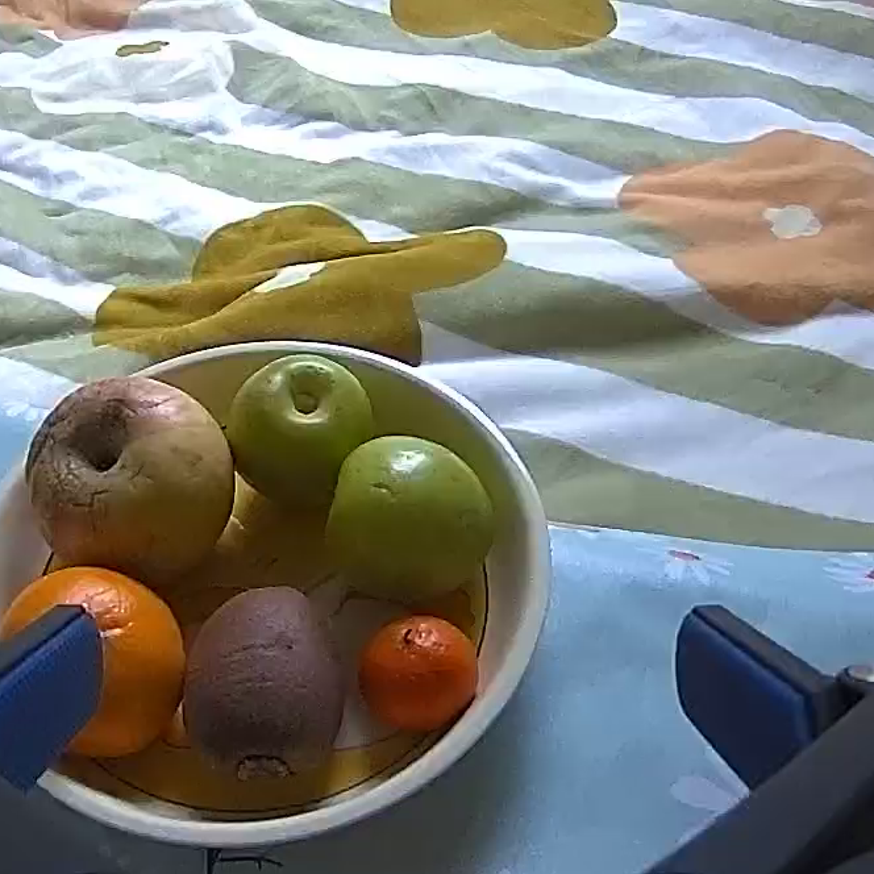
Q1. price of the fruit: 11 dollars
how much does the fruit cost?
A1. 11 dollars

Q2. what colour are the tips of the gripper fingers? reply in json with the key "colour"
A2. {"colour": "blue"}

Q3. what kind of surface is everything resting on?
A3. patterned fabric with flowers

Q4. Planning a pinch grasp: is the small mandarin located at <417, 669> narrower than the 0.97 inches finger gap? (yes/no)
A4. No.

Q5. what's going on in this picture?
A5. a round bowl of mixed fruit sits on patterned fabric, with the two blue-tipped fingers of a gripper at the edges of the view.

